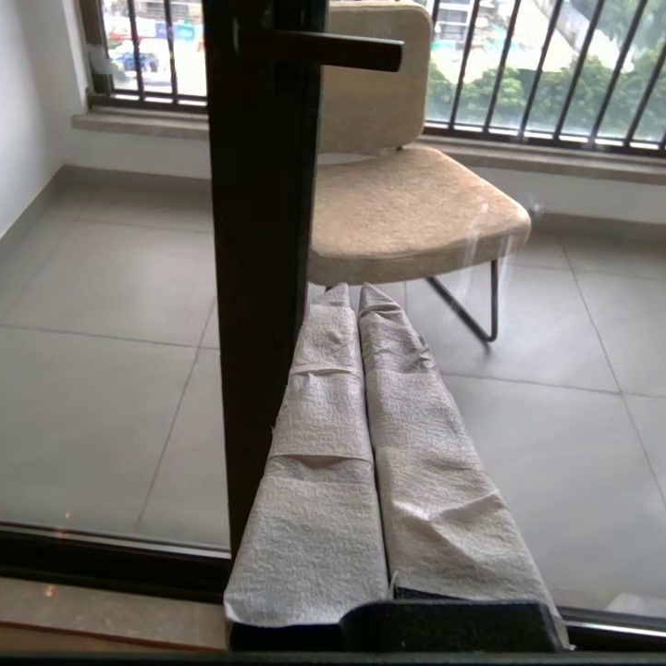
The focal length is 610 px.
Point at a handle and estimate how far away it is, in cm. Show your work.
Location: (325, 48)
Edge pixels: (239, 42), (403, 56)
Apparent size = sqrt((403 - 239)^2 + (56 - 42)^2) = 165 px
Actual size: about 11.6 cm
Depth = focal length * actual size / apparent size = 610 * 11.6 / 165 = 42.9 cm
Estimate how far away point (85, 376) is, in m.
1.612
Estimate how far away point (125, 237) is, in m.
2.053
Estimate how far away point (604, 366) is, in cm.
171.7
